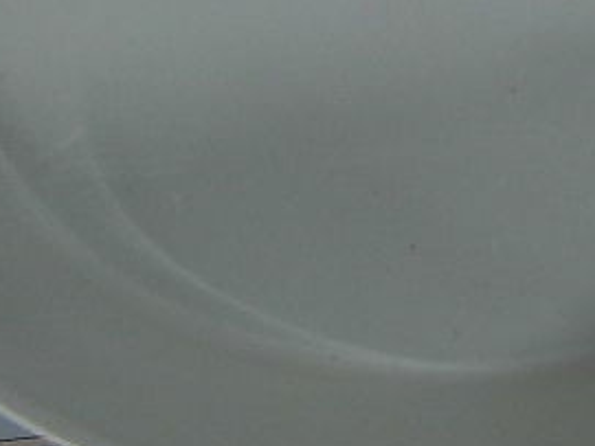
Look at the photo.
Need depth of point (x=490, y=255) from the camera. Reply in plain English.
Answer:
It's about 0.207 metres away.
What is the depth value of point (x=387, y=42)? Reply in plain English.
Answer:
The depth is 0.210 metres.
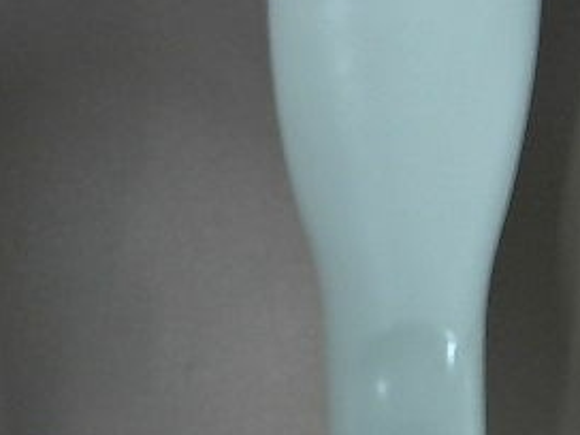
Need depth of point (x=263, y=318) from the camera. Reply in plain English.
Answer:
It's about 0.206 metres away.
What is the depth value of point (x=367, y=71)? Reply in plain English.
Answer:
The depth is 0.137 metres.
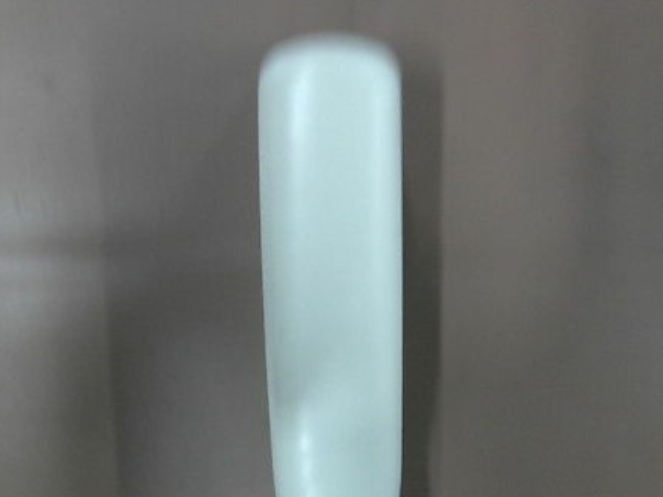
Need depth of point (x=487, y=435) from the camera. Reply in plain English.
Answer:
It's about 0.285 metres away.
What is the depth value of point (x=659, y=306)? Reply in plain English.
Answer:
The depth is 0.286 metres.
